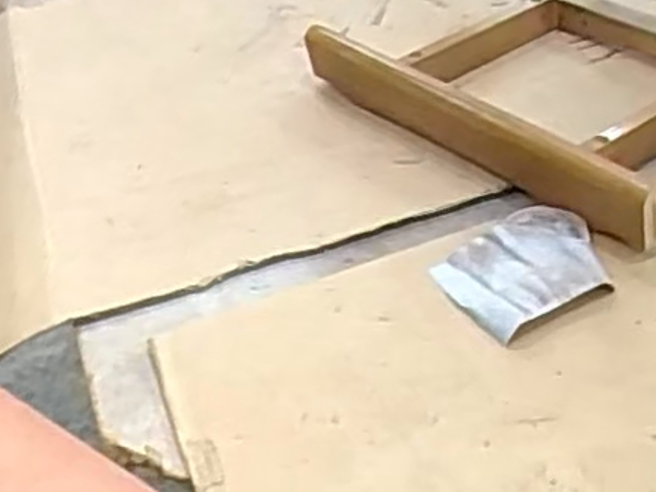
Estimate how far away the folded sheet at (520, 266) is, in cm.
82.6
